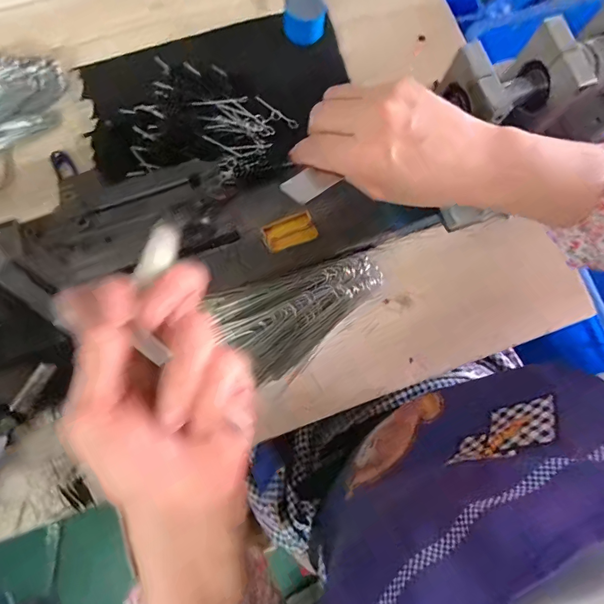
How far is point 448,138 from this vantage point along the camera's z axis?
0.752 ft

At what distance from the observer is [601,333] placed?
0.509 metres

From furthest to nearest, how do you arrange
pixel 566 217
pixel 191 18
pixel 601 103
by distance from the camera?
pixel 191 18 > pixel 601 103 > pixel 566 217

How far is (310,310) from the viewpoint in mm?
391

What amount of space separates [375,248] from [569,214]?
0.210 meters

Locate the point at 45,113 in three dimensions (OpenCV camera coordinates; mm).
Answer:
(-301, -222, 444)

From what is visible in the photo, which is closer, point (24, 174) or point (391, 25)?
point (24, 174)

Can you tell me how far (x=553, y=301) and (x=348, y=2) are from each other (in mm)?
538

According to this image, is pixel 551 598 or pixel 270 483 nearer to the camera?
pixel 551 598

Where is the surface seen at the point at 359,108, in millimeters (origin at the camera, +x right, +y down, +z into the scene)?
(35, -118, 231)

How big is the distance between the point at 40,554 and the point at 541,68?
58.2cm

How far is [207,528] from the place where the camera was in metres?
0.193

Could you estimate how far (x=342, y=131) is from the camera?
0.777 ft

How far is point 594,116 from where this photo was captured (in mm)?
344

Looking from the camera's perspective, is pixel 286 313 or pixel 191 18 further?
pixel 191 18

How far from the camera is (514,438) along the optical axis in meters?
0.238

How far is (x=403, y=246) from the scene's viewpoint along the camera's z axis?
0.439 meters

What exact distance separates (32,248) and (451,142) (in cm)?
28.8

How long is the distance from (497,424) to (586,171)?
17.7 cm

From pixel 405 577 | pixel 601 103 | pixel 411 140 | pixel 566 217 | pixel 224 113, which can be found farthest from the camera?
pixel 224 113

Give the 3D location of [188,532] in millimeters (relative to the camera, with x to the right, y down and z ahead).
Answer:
(-57, 117, 191)

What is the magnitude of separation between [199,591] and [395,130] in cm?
28.3

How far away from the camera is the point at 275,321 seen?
386 mm
